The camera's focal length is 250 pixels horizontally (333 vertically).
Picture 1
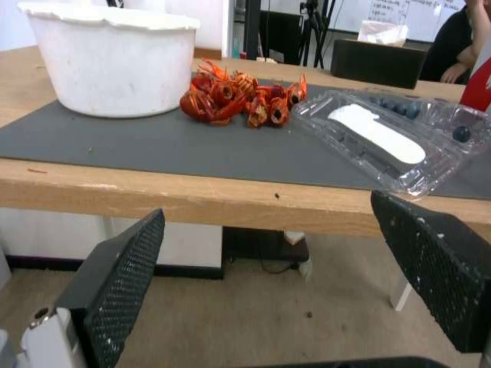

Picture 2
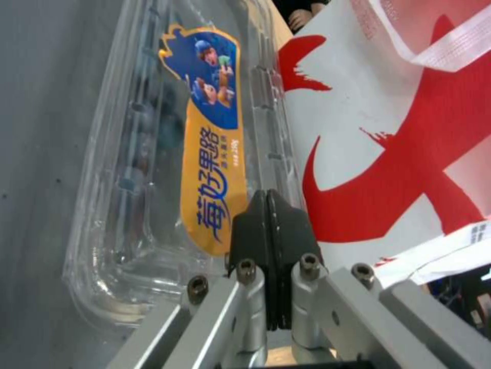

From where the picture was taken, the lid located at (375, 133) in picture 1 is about 0.298 m away.
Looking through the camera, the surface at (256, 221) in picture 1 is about 0.221 m away.
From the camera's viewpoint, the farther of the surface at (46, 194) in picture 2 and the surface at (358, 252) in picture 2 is the surface at (358, 252) in picture 2.
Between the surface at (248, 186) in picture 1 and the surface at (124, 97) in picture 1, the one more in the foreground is the surface at (248, 186) in picture 1.
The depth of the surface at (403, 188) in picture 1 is 0.248 m.
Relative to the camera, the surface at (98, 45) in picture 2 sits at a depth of 0.156 m.
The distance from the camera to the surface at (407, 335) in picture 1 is 1.041 m.
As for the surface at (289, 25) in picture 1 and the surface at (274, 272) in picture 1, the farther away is the surface at (289, 25) in picture 1.
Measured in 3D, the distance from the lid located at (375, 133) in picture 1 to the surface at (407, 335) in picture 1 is 1.051 m.
